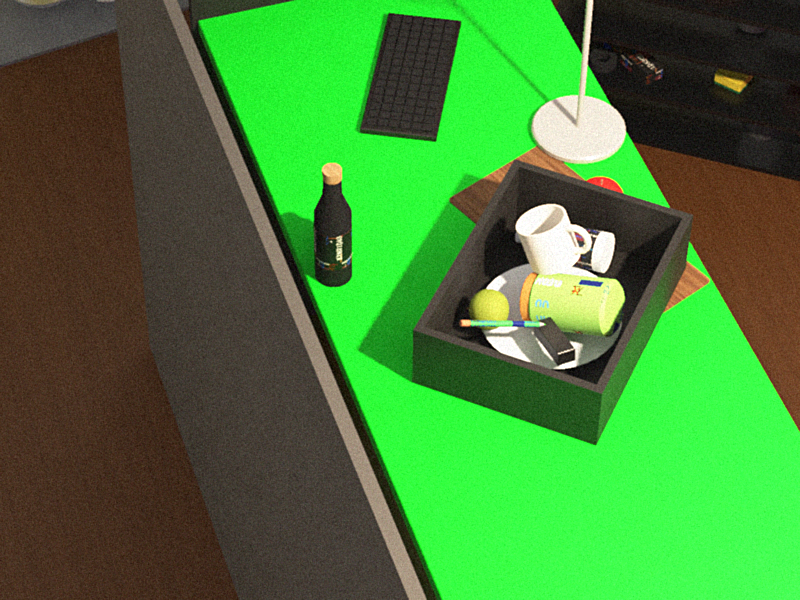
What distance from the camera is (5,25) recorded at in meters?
5.448

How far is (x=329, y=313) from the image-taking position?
3.743 meters

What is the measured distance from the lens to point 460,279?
367.0 cm

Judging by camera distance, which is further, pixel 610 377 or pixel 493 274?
pixel 493 274

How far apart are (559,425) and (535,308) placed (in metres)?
0.196

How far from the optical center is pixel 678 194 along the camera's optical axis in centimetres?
511.3

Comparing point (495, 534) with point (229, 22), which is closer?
point (495, 534)

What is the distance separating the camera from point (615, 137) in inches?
157.23

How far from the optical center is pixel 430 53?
162.60 inches

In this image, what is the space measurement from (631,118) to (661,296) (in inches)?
63.75

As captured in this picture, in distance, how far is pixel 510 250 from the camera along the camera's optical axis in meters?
3.831

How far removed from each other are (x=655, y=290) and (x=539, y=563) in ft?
1.565

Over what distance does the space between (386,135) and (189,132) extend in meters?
0.448

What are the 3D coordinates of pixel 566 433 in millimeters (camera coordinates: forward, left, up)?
(3574, -249, -199)

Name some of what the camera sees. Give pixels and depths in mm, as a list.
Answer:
- keyboard (411,77): 4088 mm
- mug (550,239): 3627 mm

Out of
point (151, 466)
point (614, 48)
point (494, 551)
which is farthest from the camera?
point (614, 48)

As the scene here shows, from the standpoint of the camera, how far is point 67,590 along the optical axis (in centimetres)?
440.3

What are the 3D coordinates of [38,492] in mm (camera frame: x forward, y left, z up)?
(4555, 688, -366)
